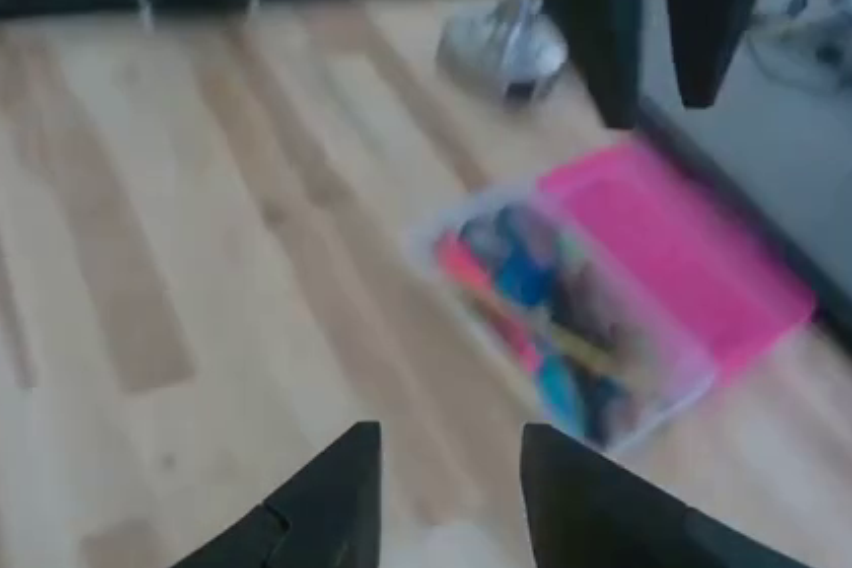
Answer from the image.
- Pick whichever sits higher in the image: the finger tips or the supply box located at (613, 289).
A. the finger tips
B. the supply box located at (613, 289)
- B
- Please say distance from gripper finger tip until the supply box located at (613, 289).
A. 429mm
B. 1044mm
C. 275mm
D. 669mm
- A
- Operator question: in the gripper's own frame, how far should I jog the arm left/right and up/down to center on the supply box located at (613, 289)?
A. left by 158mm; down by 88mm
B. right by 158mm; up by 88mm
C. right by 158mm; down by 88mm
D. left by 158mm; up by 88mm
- C
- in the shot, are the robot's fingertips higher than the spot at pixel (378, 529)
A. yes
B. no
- A
